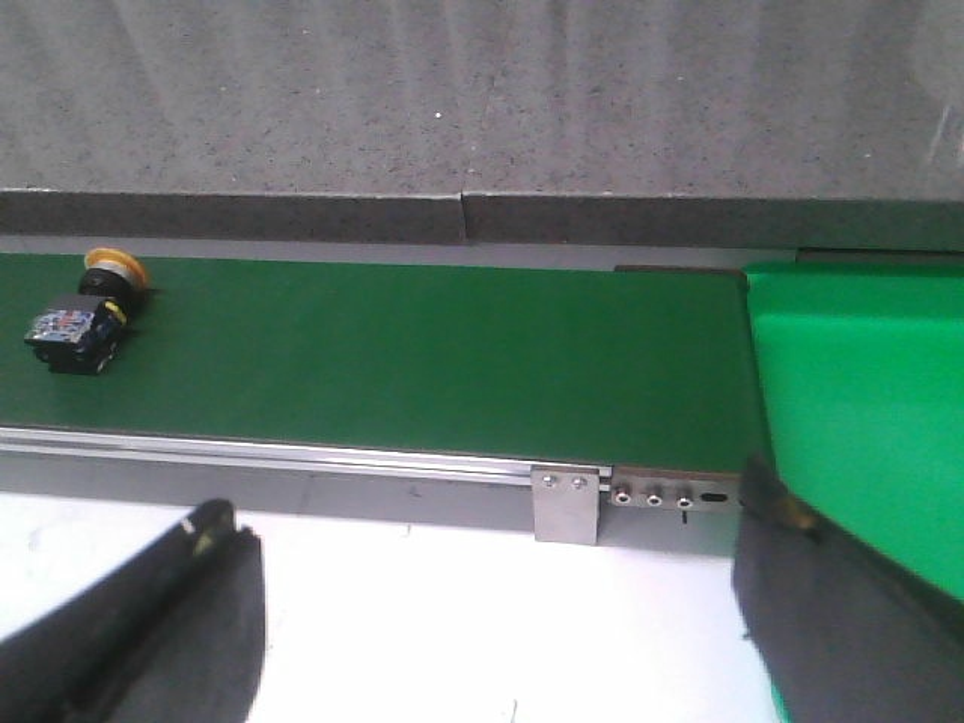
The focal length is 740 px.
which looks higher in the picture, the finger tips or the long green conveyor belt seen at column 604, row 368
the long green conveyor belt seen at column 604, row 368
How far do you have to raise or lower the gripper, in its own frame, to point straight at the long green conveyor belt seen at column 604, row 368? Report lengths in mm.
83 millimetres down
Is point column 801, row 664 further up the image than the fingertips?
no
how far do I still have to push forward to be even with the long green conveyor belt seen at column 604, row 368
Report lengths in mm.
277 millimetres
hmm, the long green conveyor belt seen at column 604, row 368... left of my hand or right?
right
